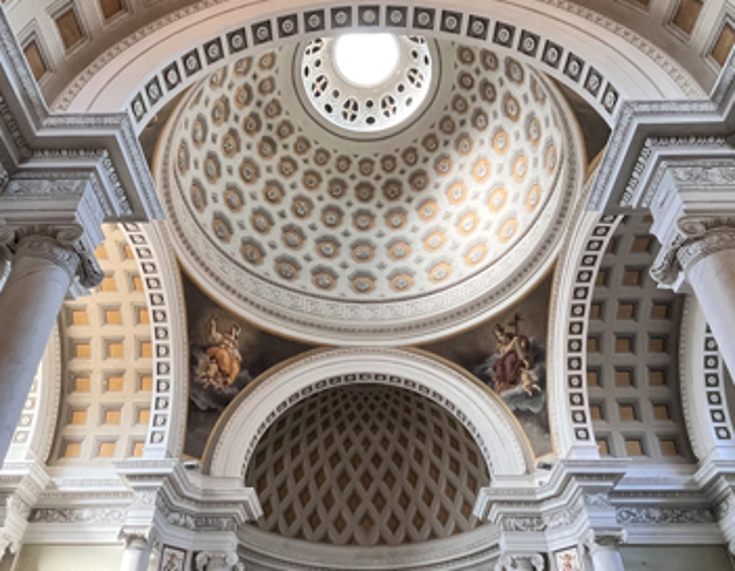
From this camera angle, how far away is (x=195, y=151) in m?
16.1

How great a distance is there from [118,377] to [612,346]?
1096 cm

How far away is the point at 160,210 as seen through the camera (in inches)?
364

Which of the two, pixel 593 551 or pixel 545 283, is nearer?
pixel 593 551

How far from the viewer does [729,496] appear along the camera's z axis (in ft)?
42.7

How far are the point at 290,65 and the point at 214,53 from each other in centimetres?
869

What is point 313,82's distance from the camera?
63.4 feet

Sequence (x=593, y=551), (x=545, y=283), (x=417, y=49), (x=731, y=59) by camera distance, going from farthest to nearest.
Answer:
1. (x=417, y=49)
2. (x=545, y=283)
3. (x=593, y=551)
4. (x=731, y=59)

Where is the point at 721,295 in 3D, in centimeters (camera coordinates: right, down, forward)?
(350, 13, 689)

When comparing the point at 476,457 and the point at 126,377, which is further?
the point at 476,457

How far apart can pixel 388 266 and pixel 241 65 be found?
20.0ft

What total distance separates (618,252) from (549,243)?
1521 mm

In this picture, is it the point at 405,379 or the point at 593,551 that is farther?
the point at 405,379

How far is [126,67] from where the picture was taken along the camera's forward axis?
922cm

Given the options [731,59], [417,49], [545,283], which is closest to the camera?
[731,59]

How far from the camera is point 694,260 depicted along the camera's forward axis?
7306 mm

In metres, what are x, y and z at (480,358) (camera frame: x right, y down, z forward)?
(2.73, 1.84, 16.62)

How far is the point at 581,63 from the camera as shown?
957 centimetres

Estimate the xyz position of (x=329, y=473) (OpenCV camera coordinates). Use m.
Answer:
(-1.06, 5.36, 18.95)

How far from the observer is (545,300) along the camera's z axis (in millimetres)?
15690

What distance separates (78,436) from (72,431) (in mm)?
175

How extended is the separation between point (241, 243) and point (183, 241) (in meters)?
2.16

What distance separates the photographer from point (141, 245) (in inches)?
567
